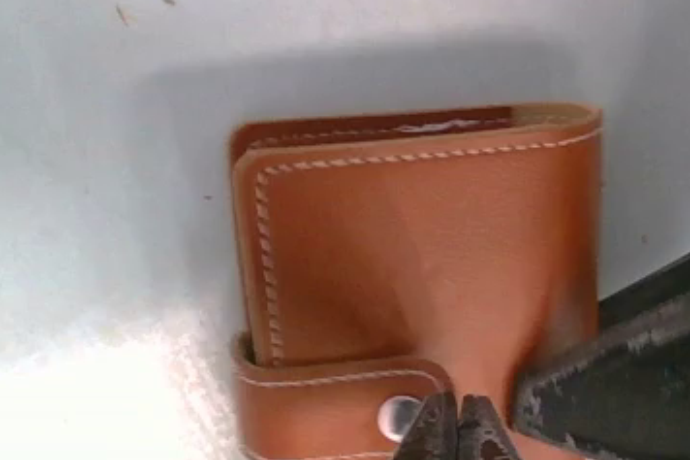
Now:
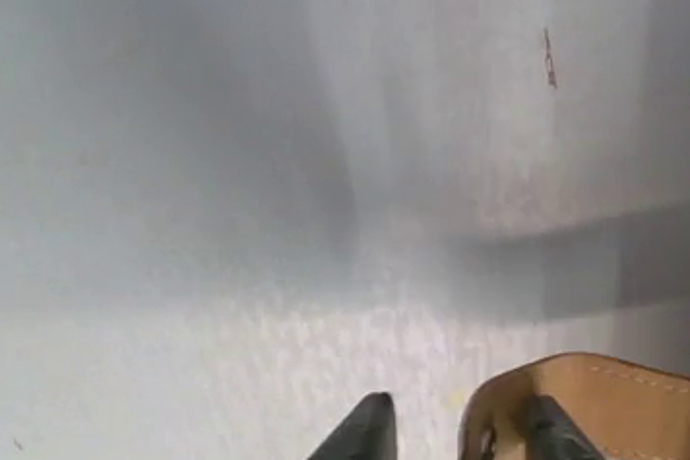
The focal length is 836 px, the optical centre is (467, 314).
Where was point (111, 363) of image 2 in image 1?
out of view
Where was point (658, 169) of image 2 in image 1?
[120, 232]
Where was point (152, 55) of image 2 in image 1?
out of view
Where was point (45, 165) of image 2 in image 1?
out of view
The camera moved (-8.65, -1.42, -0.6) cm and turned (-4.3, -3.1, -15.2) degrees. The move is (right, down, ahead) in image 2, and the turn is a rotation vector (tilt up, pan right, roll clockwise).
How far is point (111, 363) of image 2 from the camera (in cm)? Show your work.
Same point in image 1: out of view, so can't triangulate
Depth ≈ 16.1 cm
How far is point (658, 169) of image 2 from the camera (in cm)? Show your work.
Same point in image 1: (120, 232)
Lens distortion: small
Without the rotation = (120, 232) rotated by (4.3, 3.1, 15.2) degrees = (208, 89)
Shift in x = 208 - 658 = -450 px
Pixels from centre = 208 - 467 = -259 px
Depth = (focal length · move right - pixels from centre · move ahead) / shift = (836 · (-8.65) - (-259) · (-0.6)) / (-450) = (-7231.4 - 155.4) / (-450) = -7386.8 / (-450) = 16.4 cm
